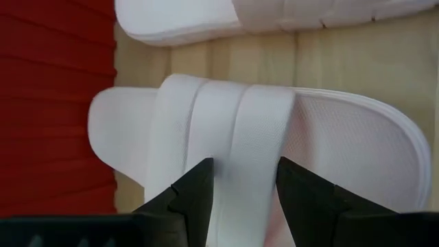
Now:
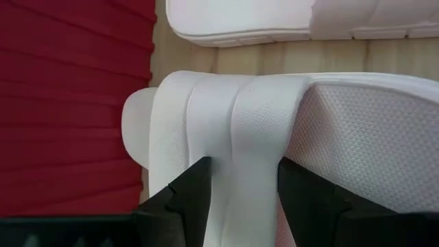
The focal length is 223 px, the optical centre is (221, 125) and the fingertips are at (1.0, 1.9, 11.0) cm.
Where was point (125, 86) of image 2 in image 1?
[92, 84]
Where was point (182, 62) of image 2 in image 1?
[141, 61]
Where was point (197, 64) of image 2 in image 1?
[154, 63]
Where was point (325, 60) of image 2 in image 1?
[264, 55]
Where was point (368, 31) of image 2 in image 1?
[290, 22]
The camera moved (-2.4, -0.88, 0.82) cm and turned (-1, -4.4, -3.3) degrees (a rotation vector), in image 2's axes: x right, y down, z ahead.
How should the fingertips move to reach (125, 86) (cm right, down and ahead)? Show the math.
In image 1: (92, 84)
Lens distortion: too large to triangulate
Depth by eye ≈ 20.3 cm
Right of the camera = (x - centre x) * depth / focal length = (125 - 221) * 20.3 / 223 = -8.7 cm
Down from the camera = (y - centre y) * depth / focal length = (86 - 125) * 20.3 / 223 = -3.6 cm
Offset = (right, down, depth) - fingertips = (-8.7, -3.6, 20.3) - (1.0, 1.9, 11.0) = (-9.7, -5.5, 9.3) cm
Between the fingers? no
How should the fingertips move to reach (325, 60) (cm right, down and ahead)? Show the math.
In image 1: (264, 55)
Lens distortion: small
Without the rotation = (264, 55) rotated by (1, 4.4, 3.3) degrees = (287, 52)
Shift in x = 287 - 325 = -38 px
Pixels from centre = 287 - 221 = 66 px
Depth = (focal length * move right - pixels from centre * move ahead) / shift = (223 * (-2.4) - 66 * 0.82) / (-38) = (-535.2 - 54.12) / (-38) = -589.32 / (-38) = 15.5 cm
Right of the camera = (x - centre x) * depth / focal length = (325 - 221) * 15.5 / 223 = 7.2 cm
Down from the camera = (y - centre y) * depth / focal length = (60 - 125) * 15.5 / 223 = -4.5 cm
Offset = (right, down, depth) - fingertips = (7.2, -4.5, 15.5) - (1.0, 1.9, 11.0) = (6.2, -6.4, 4.5) cm
Between the fingers? no
